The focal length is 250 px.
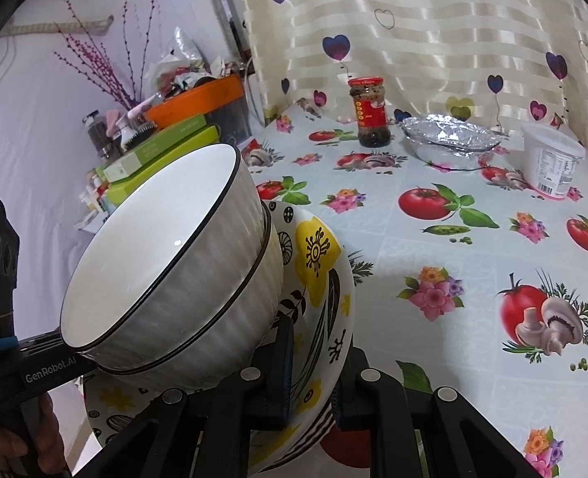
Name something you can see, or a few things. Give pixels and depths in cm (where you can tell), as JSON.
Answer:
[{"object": "curtain", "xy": [450, 41]}, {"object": "white tub", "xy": [553, 161]}, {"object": "red-lidded sauce jar", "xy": [369, 111], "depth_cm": 40.3}, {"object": "foil-covered dish", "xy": [450, 142]}]

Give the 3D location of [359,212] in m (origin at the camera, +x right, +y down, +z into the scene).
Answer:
(0.080, -0.034, 0.304)

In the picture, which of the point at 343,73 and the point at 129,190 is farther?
the point at 343,73

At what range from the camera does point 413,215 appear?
27.2cm

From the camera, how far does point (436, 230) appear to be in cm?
24.4

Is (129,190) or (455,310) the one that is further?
(129,190)

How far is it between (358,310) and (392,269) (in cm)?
5.4

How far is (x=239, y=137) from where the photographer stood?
726 mm

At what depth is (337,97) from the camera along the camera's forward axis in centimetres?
56.1

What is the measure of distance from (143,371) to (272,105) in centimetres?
61.3

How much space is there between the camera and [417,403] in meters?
0.059

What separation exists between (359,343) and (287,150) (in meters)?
0.458

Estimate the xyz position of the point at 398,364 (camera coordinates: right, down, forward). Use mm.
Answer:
(75, 90, 156)

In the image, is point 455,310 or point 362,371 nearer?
point 362,371

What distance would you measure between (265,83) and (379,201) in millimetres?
416

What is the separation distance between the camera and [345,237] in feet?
0.901

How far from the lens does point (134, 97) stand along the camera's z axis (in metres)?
0.667

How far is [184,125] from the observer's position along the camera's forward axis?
1.657 feet
